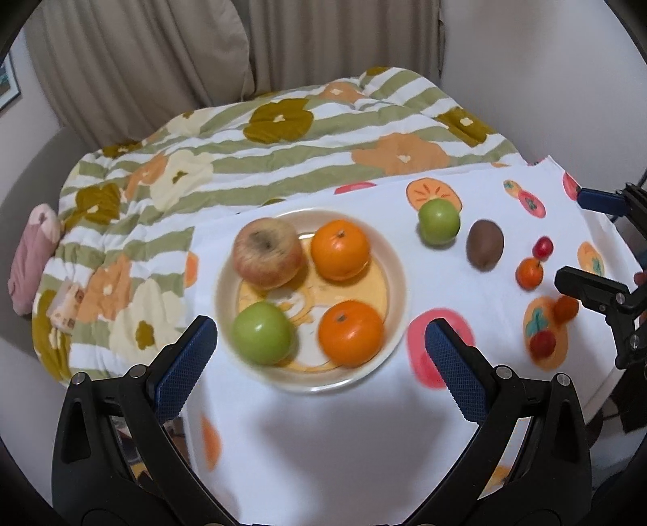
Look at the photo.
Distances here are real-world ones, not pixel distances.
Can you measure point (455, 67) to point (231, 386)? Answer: about 1.530 m
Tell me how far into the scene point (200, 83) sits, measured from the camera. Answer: about 0.885 m
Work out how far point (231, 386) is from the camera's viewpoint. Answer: about 0.211 m
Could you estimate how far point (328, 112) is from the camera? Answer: about 0.742 m
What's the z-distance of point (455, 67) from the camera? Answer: about 0.922 m
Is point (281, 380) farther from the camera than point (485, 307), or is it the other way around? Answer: point (485, 307)
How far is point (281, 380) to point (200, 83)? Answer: about 1.247 m
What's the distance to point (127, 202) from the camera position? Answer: about 0.685 m
